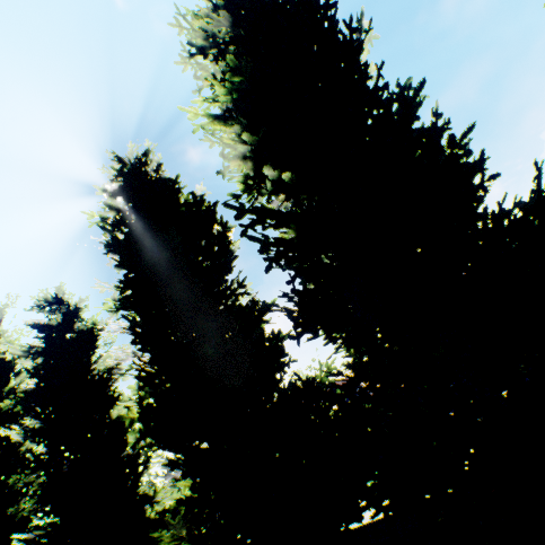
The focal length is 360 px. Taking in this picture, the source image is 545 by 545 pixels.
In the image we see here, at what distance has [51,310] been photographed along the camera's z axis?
12.3m

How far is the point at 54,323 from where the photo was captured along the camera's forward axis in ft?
38.8

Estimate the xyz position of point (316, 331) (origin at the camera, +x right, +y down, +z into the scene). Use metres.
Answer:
(0.70, 0.91, 5.54)

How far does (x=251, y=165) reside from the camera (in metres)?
6.20

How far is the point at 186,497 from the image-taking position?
5.61 meters

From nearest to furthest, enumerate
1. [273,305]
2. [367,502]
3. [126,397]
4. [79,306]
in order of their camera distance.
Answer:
1. [367,502]
2. [273,305]
3. [126,397]
4. [79,306]

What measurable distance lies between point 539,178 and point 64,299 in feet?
42.5

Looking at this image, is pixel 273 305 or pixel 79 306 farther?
pixel 79 306

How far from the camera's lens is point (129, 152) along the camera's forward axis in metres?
10.8

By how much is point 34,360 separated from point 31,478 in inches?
126

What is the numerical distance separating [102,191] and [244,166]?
4561 millimetres

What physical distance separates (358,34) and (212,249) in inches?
215

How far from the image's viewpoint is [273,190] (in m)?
5.19

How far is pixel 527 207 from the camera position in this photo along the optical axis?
3530mm

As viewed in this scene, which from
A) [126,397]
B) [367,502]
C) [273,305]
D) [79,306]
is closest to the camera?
[367,502]

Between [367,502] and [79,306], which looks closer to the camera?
[367,502]

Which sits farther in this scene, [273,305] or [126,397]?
[126,397]

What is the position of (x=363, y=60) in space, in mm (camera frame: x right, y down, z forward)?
(1879, -4308, 7350)

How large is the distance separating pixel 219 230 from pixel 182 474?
5.66m

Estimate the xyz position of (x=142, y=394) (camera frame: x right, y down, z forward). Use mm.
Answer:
(-2960, 2812, 8479)

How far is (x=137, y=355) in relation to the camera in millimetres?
8803

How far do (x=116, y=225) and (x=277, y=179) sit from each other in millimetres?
6466

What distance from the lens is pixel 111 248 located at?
9.65 meters
